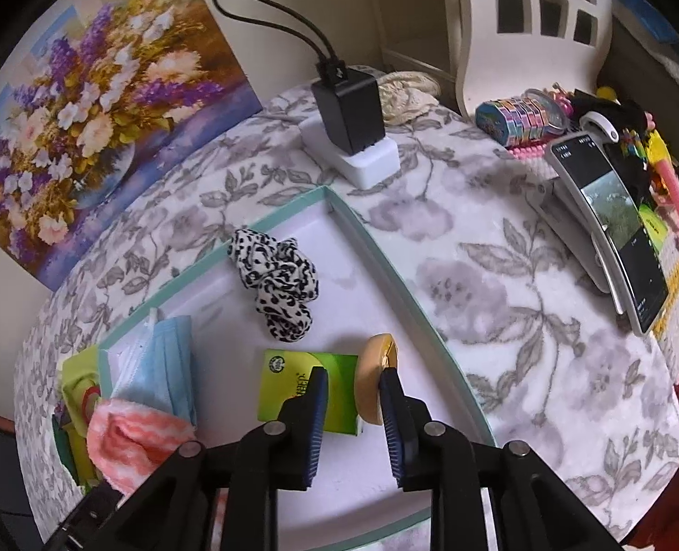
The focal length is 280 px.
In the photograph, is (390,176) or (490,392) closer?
(490,392)

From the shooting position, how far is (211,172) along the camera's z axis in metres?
0.332

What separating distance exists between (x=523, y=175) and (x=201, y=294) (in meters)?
0.326

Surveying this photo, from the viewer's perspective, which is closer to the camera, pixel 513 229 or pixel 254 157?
pixel 513 229

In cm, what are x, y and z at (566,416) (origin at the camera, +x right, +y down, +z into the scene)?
(15.3, 9.0, 12.4)

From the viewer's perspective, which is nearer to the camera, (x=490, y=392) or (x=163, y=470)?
(x=163, y=470)

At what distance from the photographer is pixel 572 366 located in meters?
0.138

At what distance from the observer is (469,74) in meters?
0.230

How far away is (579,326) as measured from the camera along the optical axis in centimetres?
14.8

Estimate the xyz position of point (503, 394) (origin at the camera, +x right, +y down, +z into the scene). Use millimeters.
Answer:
(105, 74, 146)

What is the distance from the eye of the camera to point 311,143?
282 millimetres

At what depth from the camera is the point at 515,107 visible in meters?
0.216

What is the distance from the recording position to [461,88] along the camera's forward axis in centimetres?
25.2

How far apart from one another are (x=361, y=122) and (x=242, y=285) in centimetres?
16.8

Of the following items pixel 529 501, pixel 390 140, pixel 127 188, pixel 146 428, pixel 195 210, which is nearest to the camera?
pixel 529 501

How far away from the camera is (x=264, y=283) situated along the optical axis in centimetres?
15.9

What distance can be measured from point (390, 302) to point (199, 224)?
231 mm

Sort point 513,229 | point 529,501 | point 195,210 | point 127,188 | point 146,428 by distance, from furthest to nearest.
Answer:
point 127,188 > point 195,210 > point 513,229 > point 146,428 > point 529,501

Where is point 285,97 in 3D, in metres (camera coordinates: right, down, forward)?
(-0.089, -0.293, 0.388)

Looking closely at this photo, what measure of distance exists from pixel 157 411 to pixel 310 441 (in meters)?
0.139

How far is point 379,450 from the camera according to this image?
0.489 ft

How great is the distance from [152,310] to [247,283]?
0.110m

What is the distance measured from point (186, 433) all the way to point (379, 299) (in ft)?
0.543
